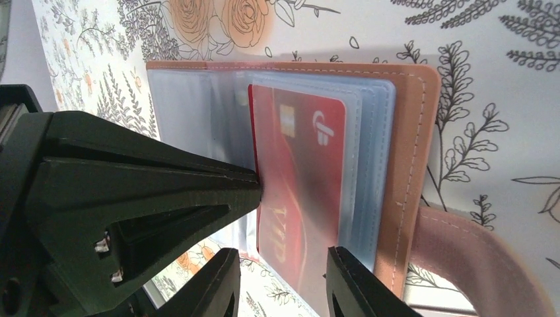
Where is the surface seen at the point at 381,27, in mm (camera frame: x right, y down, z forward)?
(29, -38, 80)

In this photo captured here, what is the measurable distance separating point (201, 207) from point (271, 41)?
7.7cm

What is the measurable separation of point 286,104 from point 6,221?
8.3 cm

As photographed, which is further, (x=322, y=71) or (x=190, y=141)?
(x=190, y=141)

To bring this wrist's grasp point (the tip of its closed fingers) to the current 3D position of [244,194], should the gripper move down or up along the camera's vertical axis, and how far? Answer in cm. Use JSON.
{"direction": "up", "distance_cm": 2.0}

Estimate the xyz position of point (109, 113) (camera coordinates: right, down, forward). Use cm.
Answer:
(-16.3, -4.5, 26.8)

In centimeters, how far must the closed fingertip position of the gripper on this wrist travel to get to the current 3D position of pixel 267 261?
4.9

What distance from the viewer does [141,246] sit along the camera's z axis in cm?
12.1

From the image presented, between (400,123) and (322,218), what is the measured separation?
4.3 centimetres

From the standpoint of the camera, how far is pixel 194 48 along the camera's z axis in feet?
0.476

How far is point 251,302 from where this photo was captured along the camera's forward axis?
0.181m

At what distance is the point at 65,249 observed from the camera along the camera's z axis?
0.084m

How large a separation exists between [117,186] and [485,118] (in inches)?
4.17

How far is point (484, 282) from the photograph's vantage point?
3.03 inches

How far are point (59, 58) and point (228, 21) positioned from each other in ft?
1.092

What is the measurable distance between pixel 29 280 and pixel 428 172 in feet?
0.373

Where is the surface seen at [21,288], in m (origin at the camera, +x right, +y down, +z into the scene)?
(-0.065, 0.032, 0.070)

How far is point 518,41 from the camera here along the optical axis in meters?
0.062

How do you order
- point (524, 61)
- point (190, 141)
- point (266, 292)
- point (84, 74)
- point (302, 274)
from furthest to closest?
1. point (84, 74)
2. point (266, 292)
3. point (190, 141)
4. point (302, 274)
5. point (524, 61)

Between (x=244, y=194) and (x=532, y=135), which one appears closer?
(x=532, y=135)

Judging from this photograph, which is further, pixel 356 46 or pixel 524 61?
pixel 356 46

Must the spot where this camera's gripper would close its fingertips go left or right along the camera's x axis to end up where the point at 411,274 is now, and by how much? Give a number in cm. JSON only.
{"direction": "right", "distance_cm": 4.2}

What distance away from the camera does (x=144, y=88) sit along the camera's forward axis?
0.655 ft

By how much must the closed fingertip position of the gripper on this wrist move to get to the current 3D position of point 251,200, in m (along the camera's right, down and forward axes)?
(-0.015, -0.016, 0.031)

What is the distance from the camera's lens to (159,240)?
123mm

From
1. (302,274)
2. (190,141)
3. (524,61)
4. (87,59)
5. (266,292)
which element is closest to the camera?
(524,61)

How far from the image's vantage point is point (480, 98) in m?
0.069
